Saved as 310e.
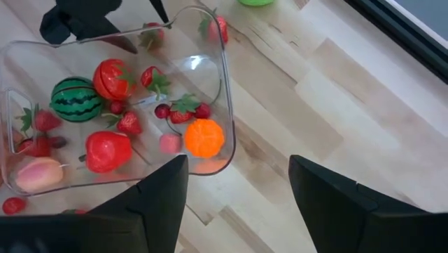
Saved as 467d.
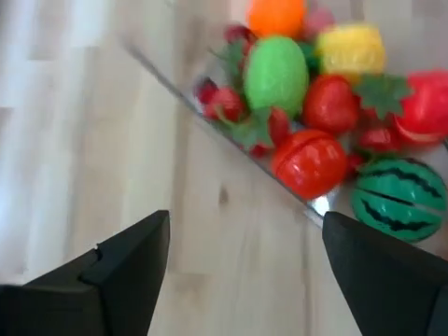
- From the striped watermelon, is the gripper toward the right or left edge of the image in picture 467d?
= left
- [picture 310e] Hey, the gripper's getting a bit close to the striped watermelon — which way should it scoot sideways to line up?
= left
